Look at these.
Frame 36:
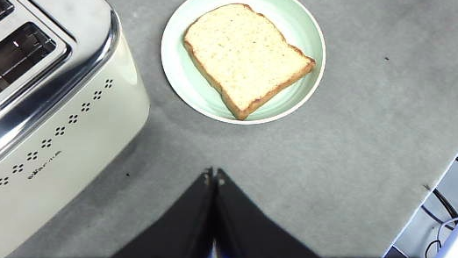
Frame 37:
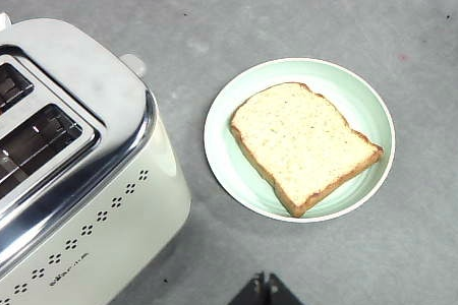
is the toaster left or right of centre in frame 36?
left

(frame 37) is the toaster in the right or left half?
left

